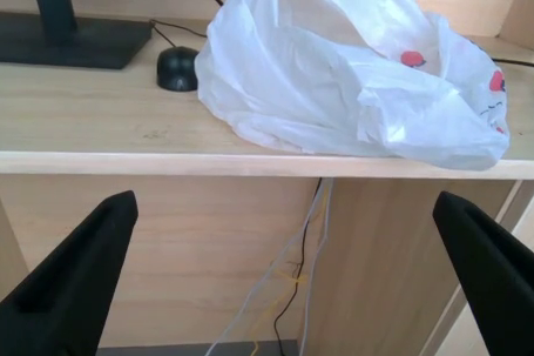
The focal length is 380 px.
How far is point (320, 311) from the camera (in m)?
0.898
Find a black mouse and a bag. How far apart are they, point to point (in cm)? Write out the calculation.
Black mouse: at (175, 65), depth ≈ 38.3 cm
Bag: at (337, 76), depth ≈ 23.3 cm
Gap in the image plane ≈ 14.7 cm
Depth gap = 38.3 − 23.3 = 15.0 cm
Distance = √(gap in the image plane² + depth gap²) = √(14.7² + 15.0²) = 21.0 cm
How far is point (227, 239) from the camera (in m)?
0.887
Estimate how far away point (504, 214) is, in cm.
38.2
